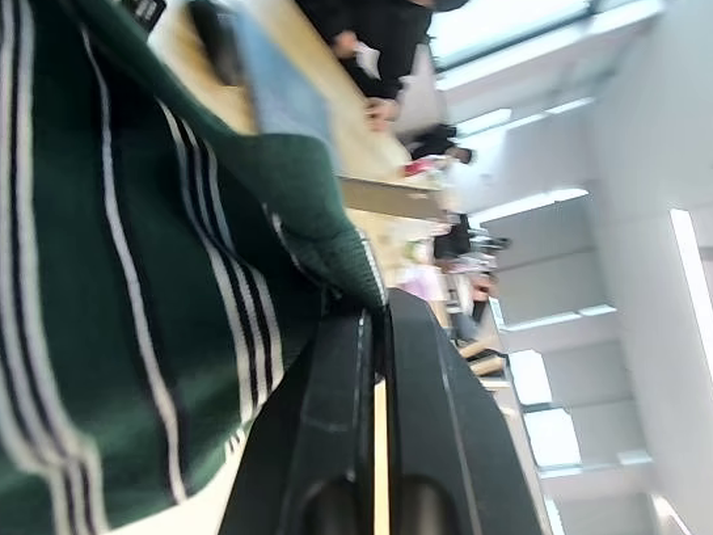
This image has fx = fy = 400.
From the viewpoint of this photo, pixel (320, 241) is 8 centimeters away.
The distance between the camera and pixel (363, 279) comes out to 8 centimeters.
Pixel (388, 316) is at a depth of 8 centimeters.
The direct distance between pixel (399, 310) and pixel (363, 279) works out to 1 centimeter.
Pixel (349, 401) has a depth from the camera of 6 centimeters.
Pixel (257, 439) lies at roughly 6 centimeters from the camera.
Pixel (349, 401) and pixel (320, 241) are 4 centimeters apart.
The camera sees pixel (362, 332) at a depth of 7 centimeters.
